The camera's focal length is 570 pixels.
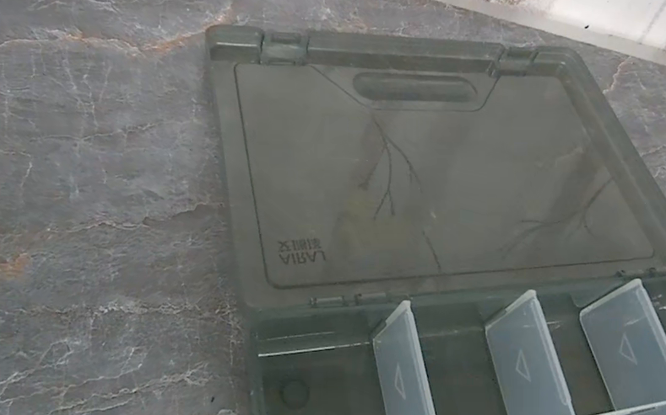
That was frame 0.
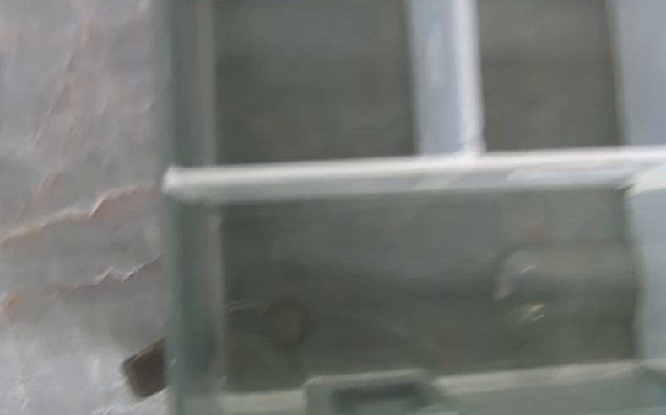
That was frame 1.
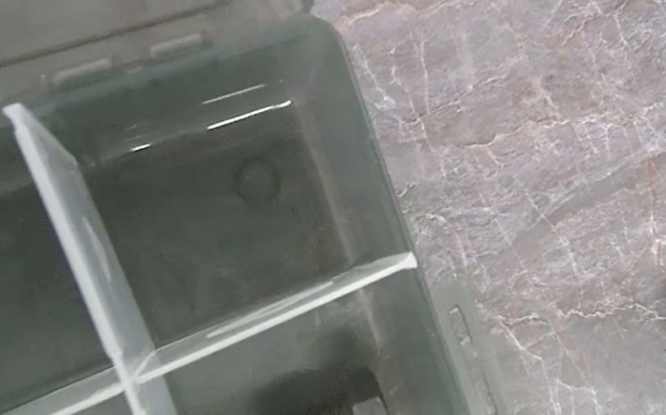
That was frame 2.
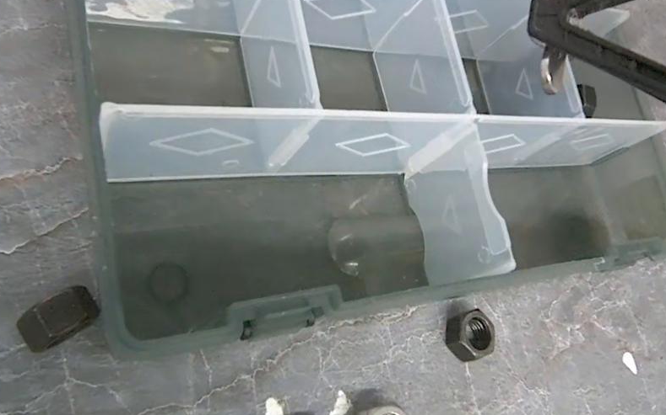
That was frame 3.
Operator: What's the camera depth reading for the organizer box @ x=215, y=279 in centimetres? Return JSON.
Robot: {"answer_cm": 22.2}
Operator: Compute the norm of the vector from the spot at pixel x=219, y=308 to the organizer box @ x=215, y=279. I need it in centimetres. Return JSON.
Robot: {"answer_cm": 1.1}
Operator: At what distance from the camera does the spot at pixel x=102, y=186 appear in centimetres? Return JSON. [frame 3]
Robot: {"answer_cm": 16.9}
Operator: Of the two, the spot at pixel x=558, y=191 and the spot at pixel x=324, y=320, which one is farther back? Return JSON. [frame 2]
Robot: {"answer": "spot at pixel x=558, y=191"}
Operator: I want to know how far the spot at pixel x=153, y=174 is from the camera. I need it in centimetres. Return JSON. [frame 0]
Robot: {"answer_cm": 33.2}
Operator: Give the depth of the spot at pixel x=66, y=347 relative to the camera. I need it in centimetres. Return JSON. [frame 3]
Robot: {"answer_cm": 19.3}
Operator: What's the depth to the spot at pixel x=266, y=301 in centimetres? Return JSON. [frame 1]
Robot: {"answer_cm": 18.3}
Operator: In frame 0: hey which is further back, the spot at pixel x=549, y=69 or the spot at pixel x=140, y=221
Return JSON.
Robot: {"answer": "spot at pixel x=549, y=69"}
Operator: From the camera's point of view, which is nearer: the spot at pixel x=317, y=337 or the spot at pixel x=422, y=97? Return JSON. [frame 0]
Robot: {"answer": "spot at pixel x=317, y=337"}
